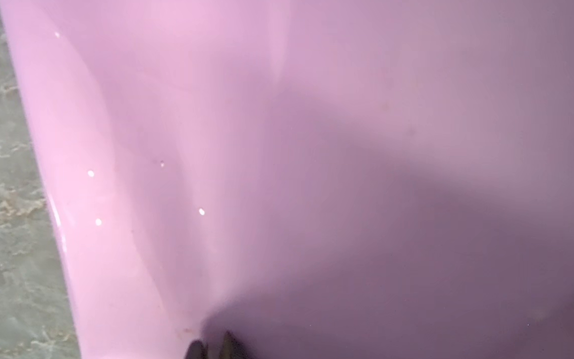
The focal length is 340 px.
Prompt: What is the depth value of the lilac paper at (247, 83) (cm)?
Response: Around 7.0 centimeters.

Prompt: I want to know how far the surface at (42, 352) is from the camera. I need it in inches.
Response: Around 4.5 inches.

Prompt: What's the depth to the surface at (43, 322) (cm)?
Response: Around 10.9 centimeters.

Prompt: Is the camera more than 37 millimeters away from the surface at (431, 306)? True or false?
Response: True.

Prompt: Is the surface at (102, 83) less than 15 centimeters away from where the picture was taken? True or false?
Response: True.

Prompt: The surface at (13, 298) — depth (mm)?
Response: Around 109 millimeters.

